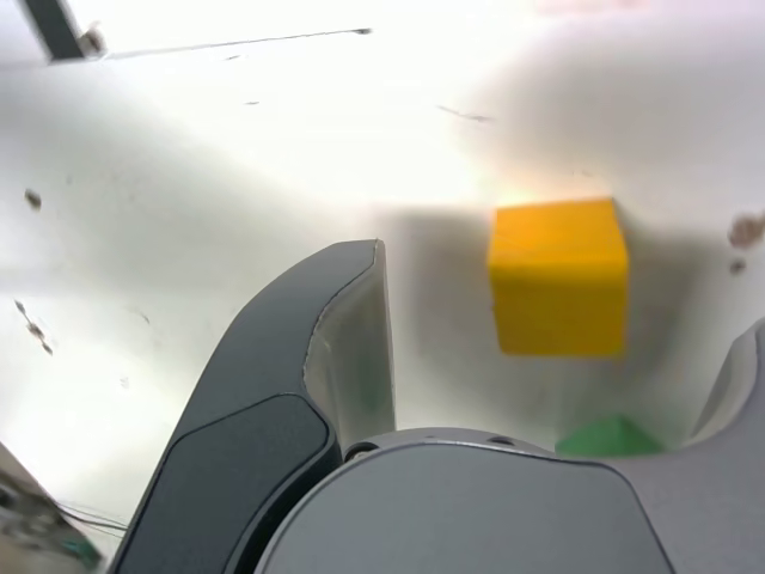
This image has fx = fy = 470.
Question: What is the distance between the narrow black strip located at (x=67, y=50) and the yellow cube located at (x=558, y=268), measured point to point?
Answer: ~20.6 centimetres

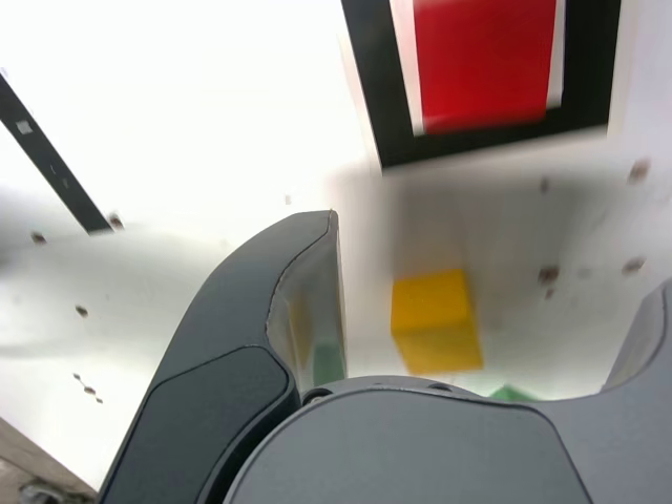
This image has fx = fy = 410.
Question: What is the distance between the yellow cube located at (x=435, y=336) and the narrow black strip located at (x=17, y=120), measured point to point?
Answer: ~24.5 centimetres

